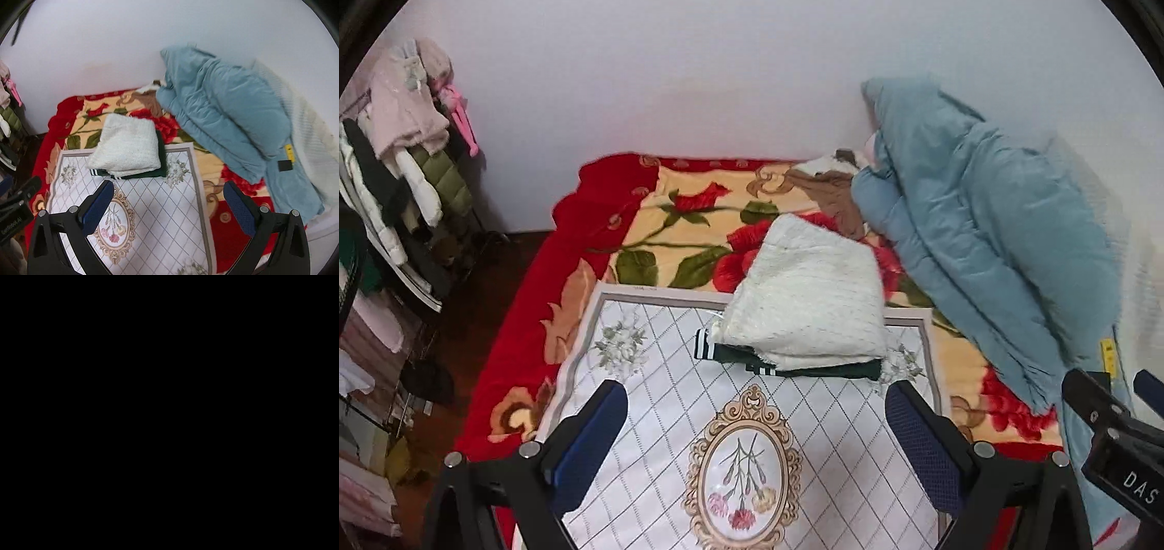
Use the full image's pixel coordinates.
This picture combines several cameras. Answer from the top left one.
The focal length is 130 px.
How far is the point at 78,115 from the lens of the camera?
1011 mm

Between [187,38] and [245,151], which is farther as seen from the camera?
[187,38]

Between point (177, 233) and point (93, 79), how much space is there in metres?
1.276

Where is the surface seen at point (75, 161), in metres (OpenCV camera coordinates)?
(-0.651, 0.125, 0.745)

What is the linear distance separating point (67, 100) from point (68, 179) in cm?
85.2

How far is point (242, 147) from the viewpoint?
0.536 metres

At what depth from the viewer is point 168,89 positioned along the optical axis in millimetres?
813

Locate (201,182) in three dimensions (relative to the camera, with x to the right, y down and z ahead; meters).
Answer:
(0.195, 0.228, 0.723)

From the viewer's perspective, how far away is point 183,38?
73.9cm

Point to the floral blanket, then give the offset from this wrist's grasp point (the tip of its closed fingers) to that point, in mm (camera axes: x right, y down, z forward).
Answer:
(222, 228), offset (298, 432, 430)

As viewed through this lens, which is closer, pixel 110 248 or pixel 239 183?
pixel 110 248

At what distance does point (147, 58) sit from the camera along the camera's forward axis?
0.855m

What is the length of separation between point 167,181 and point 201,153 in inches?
12.33

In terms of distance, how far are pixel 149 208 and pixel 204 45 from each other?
1.196m

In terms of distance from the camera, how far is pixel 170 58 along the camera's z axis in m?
0.840

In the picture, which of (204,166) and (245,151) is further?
(204,166)

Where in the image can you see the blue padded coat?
(222, 118)

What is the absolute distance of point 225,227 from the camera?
0.562 metres

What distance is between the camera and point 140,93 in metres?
1.085
